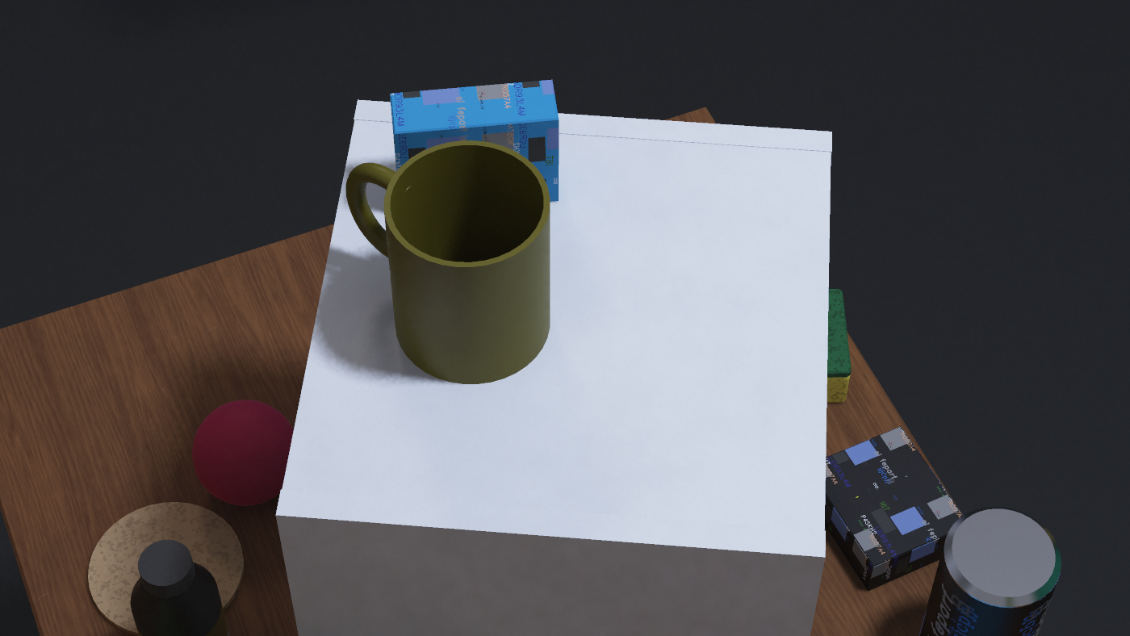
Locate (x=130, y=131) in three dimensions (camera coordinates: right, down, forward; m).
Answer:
(-0.493, -0.212, 2.467)

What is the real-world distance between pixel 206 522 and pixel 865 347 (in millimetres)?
1067

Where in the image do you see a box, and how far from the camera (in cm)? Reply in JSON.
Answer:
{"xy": [886, 508], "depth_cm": 135.1}

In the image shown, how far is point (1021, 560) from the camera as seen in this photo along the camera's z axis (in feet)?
4.009

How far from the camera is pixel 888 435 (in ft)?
4.542

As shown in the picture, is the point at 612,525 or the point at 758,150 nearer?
the point at 612,525

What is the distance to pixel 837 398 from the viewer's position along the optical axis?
1430 millimetres

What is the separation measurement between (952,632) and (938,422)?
99.2 centimetres

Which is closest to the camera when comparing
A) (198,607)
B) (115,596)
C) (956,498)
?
(198,607)

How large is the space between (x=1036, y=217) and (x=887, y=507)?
111.5 centimetres

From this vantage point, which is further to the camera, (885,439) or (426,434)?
(885,439)

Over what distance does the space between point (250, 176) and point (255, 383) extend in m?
1.014

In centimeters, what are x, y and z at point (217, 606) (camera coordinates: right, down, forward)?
(-19.9, 16.5, 124.4)

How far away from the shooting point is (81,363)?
1.453m

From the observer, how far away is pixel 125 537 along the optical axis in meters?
1.366

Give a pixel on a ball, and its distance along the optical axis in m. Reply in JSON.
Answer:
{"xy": [243, 452], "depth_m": 1.337}

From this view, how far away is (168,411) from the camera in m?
1.430

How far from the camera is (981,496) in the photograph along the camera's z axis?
7.131 feet

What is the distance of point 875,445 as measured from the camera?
1380 millimetres
